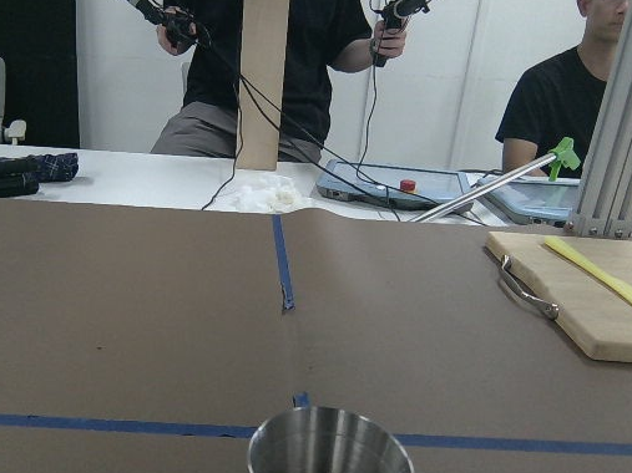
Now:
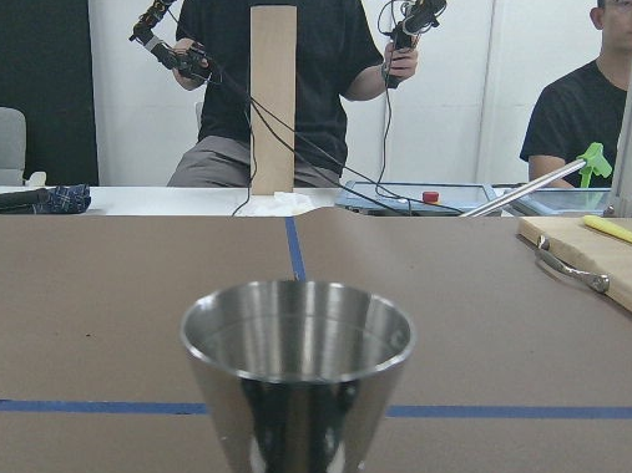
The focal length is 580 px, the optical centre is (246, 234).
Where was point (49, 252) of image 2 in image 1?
[51, 247]
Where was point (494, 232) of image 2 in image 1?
[464, 243]
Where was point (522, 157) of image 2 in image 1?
[498, 138]
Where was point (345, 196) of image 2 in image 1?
[327, 178]
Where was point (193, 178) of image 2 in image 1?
[178, 145]
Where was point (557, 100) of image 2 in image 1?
[537, 85]
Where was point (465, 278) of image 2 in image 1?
[434, 297]
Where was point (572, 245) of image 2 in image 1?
[531, 269]
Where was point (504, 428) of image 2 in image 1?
[455, 459]
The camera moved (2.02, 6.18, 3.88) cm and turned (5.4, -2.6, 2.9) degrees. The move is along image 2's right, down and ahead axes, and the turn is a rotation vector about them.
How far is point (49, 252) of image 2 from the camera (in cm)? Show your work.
Same point in image 1: (51, 247)
Lens distortion: small
With the camera's turn undone = (51, 247) rotated by (-5.4, 2.6, -2.9) degrees = (81, 311)
Parallax in y = 311 - 252 = 59 px
Pixels from centre = 311 - 234 = 77 px
Depth = (focal length · move down - pixels from centre · move ahead) / parallax = (580 · 6.18 - 77 · 3.88) / 59 = (3584.4 - 298.76) / 59 = 3285.64 / 59 = 55.7 cm
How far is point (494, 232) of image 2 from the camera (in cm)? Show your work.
Same point in image 1: (464, 243)
Lens distortion: small
With the camera's turn undone = (464, 243) rotated by (-5.4, 2.6, -2.9) degrees = (497, 287)
Parallax in y = 287 - 232 = 55 px
Pixels from centre = 287 - 234 = 53 px
Depth = (focal length · move down - pixels from centre · move ahead) / parallax = (580 · 6.18 - 53 · 3.88) / 55 = (3584.4 - 205.64) / 55 = 3378.76 / 55 = 61.4 cm
